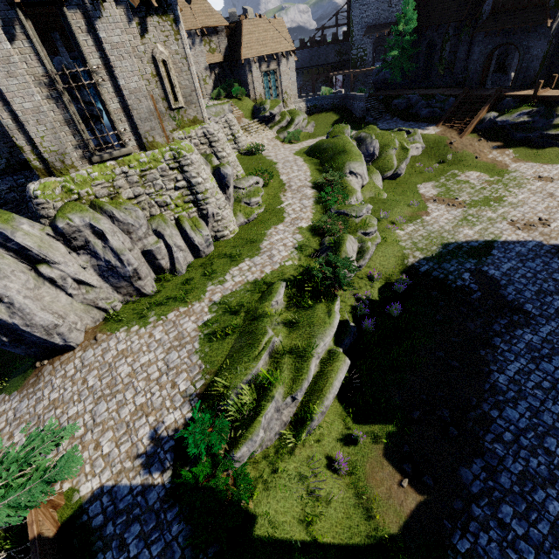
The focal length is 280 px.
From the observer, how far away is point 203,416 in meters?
8.02

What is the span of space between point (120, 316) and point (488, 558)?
569 inches

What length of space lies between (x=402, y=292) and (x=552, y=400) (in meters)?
6.74

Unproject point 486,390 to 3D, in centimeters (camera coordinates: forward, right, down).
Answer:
(1009, 749, 402)

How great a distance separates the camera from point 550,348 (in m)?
11.0

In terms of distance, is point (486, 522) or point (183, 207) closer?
point (486, 522)

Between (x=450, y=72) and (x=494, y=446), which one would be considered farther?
(x=450, y=72)

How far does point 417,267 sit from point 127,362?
14.8 m

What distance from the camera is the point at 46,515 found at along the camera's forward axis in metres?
7.49

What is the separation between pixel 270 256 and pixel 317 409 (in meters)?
7.71

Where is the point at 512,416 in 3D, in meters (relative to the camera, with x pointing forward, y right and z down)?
(9.33, 7.77, 4.56)

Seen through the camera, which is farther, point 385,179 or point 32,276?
point 385,179

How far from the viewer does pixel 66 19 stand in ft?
33.0

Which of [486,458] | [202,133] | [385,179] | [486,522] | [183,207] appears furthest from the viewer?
[385,179]

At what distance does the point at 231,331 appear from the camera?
10.8 meters

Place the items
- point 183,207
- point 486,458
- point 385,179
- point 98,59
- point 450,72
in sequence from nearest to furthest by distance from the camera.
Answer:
point 486,458
point 98,59
point 183,207
point 385,179
point 450,72

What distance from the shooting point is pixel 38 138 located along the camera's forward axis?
10891 millimetres

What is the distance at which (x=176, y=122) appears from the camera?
53.0 feet

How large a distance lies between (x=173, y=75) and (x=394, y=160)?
17876 mm

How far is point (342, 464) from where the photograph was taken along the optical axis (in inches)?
341

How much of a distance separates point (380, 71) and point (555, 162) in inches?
965

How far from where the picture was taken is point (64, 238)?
1152 centimetres

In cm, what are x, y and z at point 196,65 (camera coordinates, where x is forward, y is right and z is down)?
(3039, -907, -2332)
